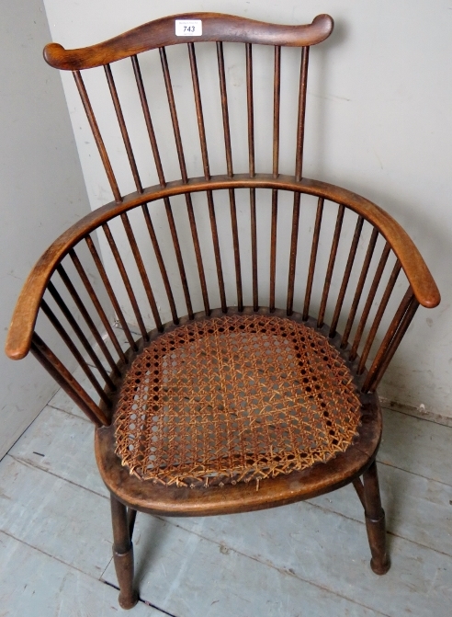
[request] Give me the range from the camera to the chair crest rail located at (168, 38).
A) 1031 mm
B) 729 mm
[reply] A
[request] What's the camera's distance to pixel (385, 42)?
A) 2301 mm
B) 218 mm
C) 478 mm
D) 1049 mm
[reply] D
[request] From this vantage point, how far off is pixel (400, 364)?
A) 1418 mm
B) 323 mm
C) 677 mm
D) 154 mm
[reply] A
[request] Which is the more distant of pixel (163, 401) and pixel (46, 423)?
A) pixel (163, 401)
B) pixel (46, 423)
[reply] B
